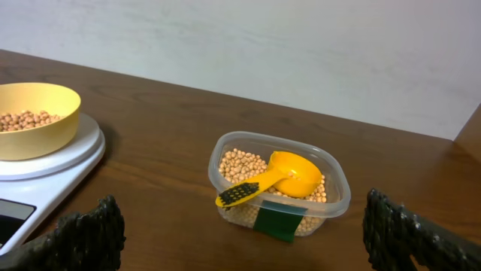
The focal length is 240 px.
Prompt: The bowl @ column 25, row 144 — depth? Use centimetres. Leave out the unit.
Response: 24.6

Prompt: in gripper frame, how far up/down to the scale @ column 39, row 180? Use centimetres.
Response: 8.4 down

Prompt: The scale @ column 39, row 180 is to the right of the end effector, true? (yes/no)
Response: No.

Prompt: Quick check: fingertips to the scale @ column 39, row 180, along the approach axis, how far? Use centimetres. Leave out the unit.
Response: 14.6

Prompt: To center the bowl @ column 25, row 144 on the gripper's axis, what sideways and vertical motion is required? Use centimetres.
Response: 21.7 left, then 4.0 down

